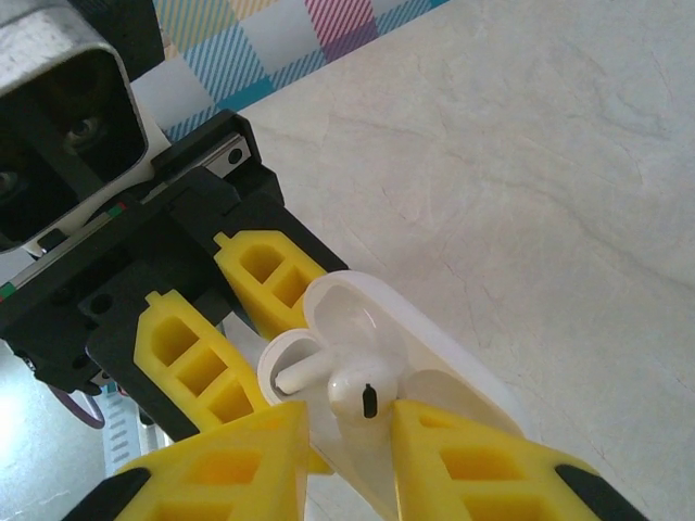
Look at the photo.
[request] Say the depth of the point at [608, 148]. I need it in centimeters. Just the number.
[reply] 40.7
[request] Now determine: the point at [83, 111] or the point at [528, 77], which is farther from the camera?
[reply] point at [528, 77]
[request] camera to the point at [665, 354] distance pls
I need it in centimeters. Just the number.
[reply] 32.1
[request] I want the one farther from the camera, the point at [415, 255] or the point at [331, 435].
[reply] point at [415, 255]
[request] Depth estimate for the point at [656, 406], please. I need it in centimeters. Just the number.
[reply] 30.8
